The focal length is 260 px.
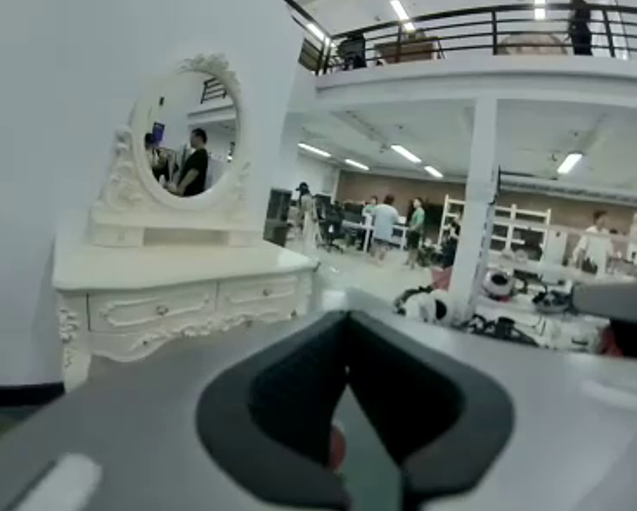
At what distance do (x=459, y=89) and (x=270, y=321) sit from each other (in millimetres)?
2852

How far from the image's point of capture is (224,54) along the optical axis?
921 millimetres

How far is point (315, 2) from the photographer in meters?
3.42

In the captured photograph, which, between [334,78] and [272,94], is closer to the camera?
[272,94]

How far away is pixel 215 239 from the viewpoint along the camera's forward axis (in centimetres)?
118.2

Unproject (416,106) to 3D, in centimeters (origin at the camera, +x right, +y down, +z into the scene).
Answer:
(123.9, -182.2, 274.7)

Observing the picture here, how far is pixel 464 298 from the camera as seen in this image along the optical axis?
7.958ft

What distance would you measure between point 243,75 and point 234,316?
1.09 metres

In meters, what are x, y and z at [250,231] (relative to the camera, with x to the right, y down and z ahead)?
(-0.337, -0.112, 1.275)

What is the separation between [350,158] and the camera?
18.000 ft

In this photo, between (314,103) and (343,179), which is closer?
(314,103)

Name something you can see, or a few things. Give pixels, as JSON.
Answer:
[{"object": "oval mirror", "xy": [182, 141]}]

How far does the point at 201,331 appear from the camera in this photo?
0.89 m

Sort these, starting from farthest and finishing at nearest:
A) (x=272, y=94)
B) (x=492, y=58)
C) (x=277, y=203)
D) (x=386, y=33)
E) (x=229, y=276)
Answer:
(x=277, y=203) > (x=386, y=33) > (x=492, y=58) > (x=272, y=94) > (x=229, y=276)

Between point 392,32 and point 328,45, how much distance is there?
3.630 ft

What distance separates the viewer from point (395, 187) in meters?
5.79

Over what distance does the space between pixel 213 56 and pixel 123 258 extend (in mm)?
903

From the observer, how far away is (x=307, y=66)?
317.5cm
